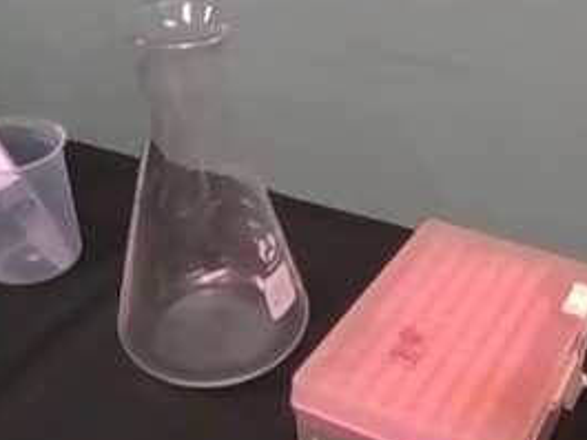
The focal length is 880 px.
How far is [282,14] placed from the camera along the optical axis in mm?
748

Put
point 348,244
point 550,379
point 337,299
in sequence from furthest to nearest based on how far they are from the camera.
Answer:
point 348,244, point 337,299, point 550,379

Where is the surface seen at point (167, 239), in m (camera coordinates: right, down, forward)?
(-0.049, 0.008, 0.354)

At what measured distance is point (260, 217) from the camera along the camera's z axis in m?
0.358

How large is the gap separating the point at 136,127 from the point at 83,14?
12.0cm

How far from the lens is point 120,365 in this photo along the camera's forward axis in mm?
391

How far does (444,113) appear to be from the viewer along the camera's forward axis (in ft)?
2.345

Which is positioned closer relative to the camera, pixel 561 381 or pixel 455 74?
pixel 561 381

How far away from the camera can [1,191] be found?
1.359ft

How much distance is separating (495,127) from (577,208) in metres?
0.095

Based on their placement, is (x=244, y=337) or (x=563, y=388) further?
(x=244, y=337)

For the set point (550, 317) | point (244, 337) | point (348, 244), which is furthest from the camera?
point (348, 244)

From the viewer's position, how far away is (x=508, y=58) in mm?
660

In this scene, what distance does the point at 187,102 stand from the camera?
323 millimetres

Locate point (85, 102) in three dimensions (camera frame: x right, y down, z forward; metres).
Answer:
(-0.212, -0.121, 0.932)

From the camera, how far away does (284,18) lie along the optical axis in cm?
74.9

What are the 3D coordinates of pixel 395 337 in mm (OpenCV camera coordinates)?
(38, 43, 317)

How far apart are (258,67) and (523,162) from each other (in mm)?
253

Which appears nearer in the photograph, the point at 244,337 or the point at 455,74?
the point at 244,337

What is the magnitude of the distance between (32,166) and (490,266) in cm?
21.0

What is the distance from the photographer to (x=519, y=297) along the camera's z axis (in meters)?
0.331

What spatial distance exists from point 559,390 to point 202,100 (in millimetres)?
165

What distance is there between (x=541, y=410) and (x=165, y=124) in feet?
0.558
